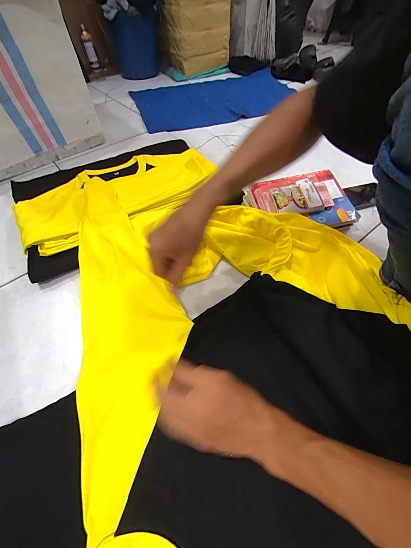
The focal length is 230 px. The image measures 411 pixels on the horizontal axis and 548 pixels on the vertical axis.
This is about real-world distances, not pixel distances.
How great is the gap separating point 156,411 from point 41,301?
0.314 meters

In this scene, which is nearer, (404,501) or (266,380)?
(404,501)

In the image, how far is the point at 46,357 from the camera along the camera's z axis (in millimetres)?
392

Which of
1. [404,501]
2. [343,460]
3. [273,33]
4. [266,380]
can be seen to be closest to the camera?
[404,501]

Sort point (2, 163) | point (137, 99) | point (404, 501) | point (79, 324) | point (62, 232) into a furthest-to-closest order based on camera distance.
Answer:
point (137, 99)
point (2, 163)
point (62, 232)
point (79, 324)
point (404, 501)

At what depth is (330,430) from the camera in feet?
0.972

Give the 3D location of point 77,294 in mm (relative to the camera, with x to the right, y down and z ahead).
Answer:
(-251, 41, 461)

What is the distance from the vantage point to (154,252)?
1.045ft

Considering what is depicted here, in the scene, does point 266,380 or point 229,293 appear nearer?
point 266,380

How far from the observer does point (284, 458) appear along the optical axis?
236 mm

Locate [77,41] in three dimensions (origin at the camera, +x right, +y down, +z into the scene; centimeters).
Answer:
(-67.5, -122.2, 123.8)

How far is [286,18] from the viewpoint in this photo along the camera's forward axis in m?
1.305

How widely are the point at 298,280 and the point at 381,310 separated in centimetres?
14.7

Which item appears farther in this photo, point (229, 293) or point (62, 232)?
point (62, 232)

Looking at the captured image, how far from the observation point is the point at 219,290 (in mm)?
459

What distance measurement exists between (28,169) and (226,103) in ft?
2.947

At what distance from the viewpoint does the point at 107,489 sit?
281 mm

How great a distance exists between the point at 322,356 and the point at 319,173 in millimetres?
444

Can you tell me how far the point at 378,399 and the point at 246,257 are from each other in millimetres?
286

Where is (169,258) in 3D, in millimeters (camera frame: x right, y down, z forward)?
(-50, -21, 324)

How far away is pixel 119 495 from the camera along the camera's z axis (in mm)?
279

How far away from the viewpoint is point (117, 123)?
101.1 centimetres

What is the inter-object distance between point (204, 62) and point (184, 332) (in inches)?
62.65
